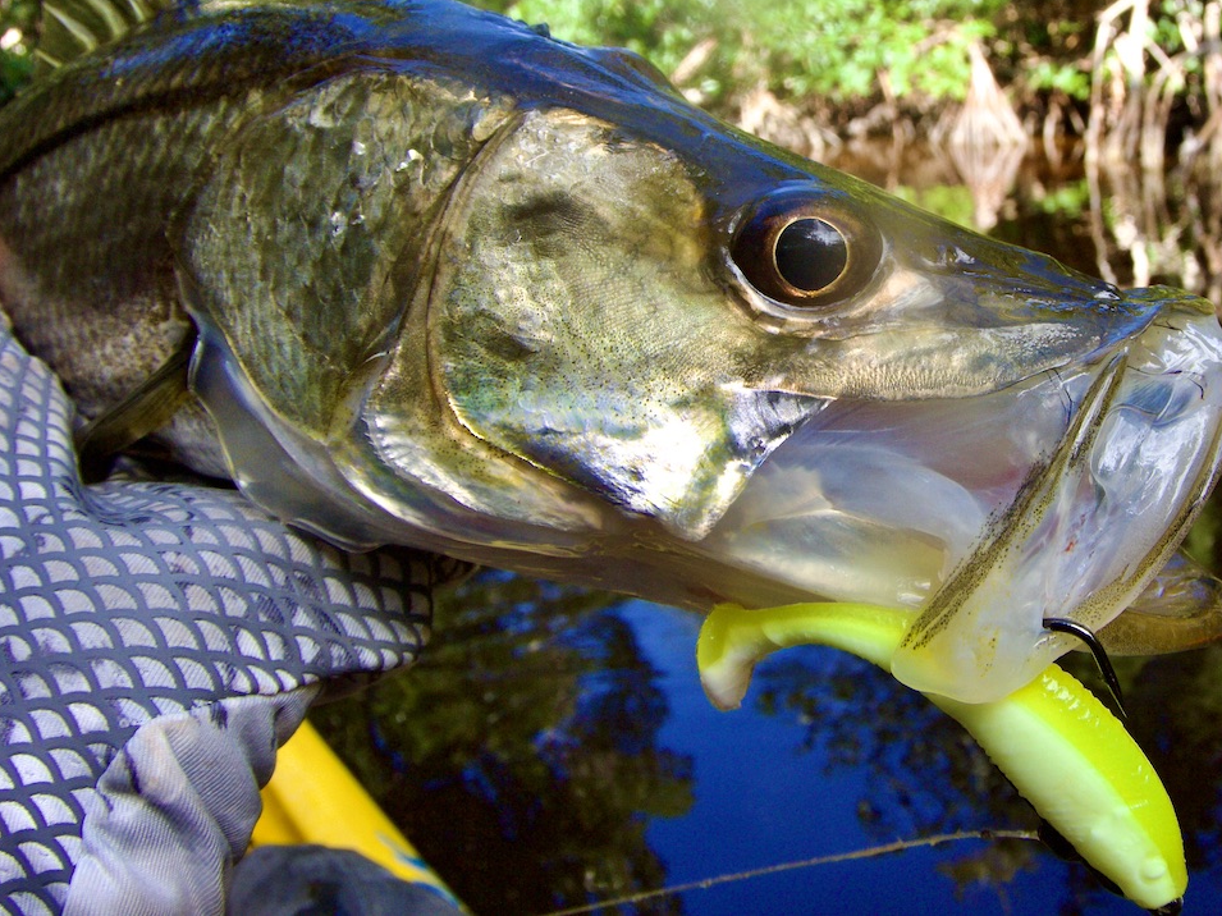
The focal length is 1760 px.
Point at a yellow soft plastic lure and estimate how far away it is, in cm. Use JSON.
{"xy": [1008, 732], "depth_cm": 28.4}
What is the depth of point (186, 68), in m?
0.350
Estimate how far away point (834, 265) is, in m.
0.287
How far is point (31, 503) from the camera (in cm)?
32.7
